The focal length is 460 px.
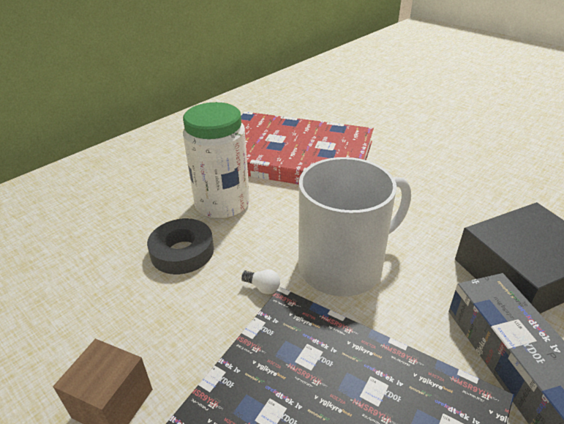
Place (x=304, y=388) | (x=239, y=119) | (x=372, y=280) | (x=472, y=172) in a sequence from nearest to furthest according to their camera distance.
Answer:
1. (x=304, y=388)
2. (x=372, y=280)
3. (x=239, y=119)
4. (x=472, y=172)

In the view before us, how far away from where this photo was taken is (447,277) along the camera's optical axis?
46.4cm

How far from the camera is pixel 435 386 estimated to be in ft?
1.12

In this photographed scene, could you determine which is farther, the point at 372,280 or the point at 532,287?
the point at 372,280

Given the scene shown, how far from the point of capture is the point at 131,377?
337 mm

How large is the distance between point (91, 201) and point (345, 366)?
0.39 metres

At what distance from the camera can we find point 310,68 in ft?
3.00

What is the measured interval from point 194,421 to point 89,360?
92 mm

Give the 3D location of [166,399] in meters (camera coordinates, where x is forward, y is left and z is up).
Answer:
(0.364, 0.092, -0.149)

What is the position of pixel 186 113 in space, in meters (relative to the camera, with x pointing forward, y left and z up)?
(0.491, 0.103, 0.107)

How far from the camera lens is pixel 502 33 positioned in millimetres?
1064

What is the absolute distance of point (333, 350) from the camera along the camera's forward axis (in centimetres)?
36.7

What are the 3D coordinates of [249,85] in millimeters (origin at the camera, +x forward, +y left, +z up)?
(854, 60, 238)

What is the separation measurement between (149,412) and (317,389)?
0.437 feet

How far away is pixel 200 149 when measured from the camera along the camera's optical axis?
0.48 m

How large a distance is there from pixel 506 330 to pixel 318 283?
0.17m

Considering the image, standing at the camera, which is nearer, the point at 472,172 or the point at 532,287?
the point at 532,287

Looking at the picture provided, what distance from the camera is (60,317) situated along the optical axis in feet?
1.41

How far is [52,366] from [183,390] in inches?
4.69

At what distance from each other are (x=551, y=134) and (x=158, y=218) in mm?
588

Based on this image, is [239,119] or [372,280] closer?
[372,280]

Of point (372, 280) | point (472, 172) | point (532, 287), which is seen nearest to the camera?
point (532, 287)

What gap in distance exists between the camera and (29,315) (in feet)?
1.42
